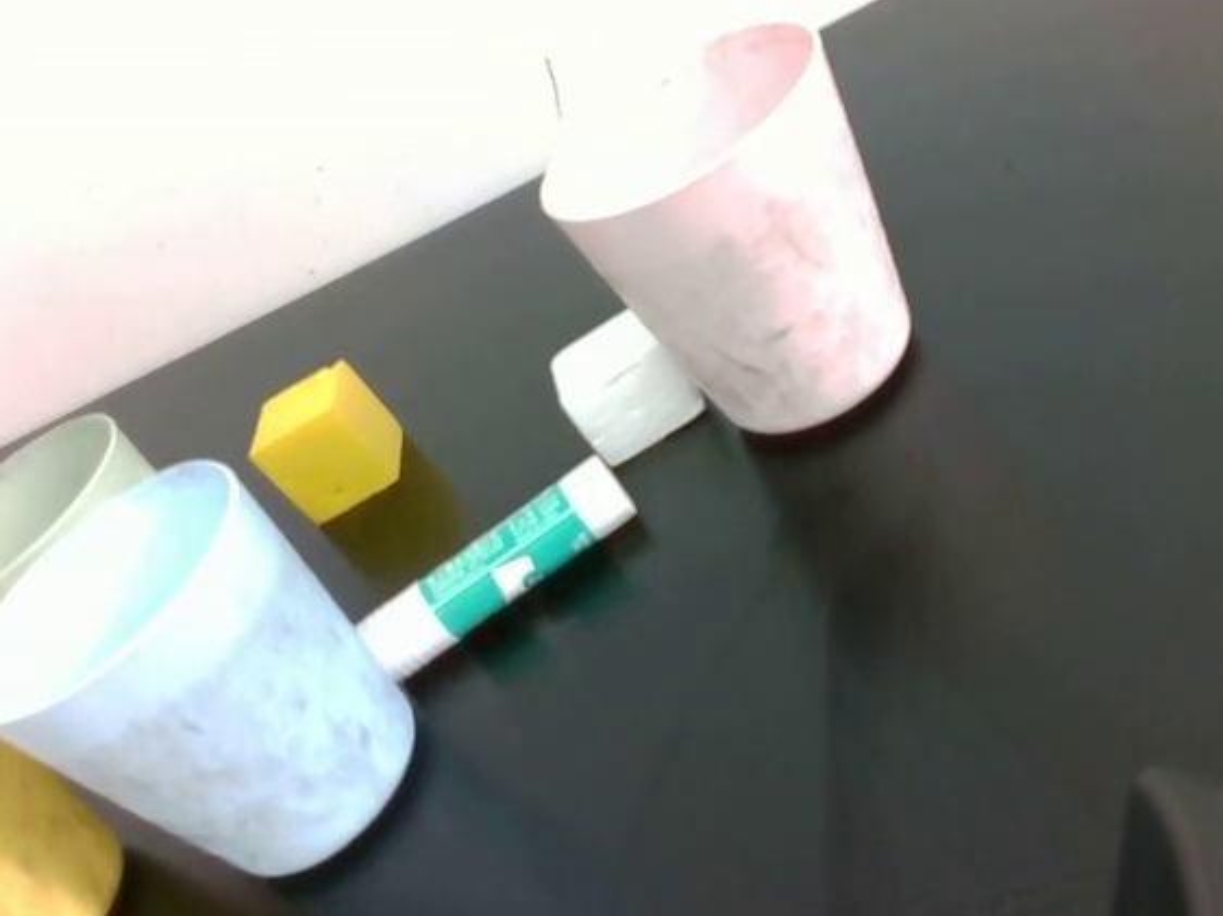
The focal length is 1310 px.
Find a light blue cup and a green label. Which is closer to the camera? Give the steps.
Light blue cup: pixel (186, 673), depth ≈ 26.3 cm
Green label: pixel (538, 538), depth ≈ 33.5 cm
Depths: 26.3 < 33.5
Closer to the camera: light blue cup
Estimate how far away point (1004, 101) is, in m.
0.39
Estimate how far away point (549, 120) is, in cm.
59.1
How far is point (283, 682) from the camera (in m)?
0.28
